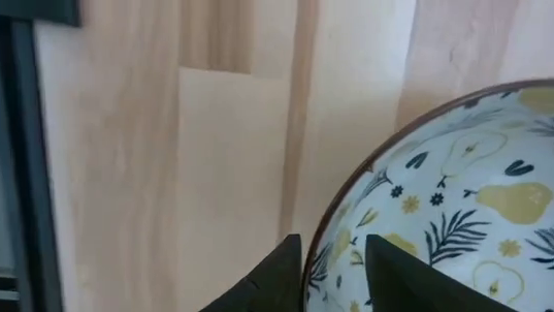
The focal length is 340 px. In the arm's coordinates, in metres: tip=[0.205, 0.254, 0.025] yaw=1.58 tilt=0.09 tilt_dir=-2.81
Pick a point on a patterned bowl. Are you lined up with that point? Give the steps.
Patterned bowl: pixel (491, 189)
Going straight down, the gripper lands at: (333, 244)
Gap right in the picture ≈ 0.057 m
Gap up in the picture ≈ 0.014 m
Picture right, in the arm's axes = (cos(yaw), sin(yaw)) = (cos(1.58), sin(1.58)) = (-0.009, 1.000)
Picture up, in the arm's axes = (-sin(yaw), cos(yaw)) = (-1.000, -0.009)
Move = gap right × picture right + gap up × picture up = 0.057 × (-0.009, 1.000) + 0.014 × (-1.000, -0.009) = (-0.015, 0.057) m
New position = tip + move = (0.205, 0.254) + (-0.015, 0.057) = (0.190, 0.311) m
Distance to move = √((-0.015)² + 0.057²) = 0.059 m
Lined up (within 0.02 m)? 0.059 ≥ 0.02, so no
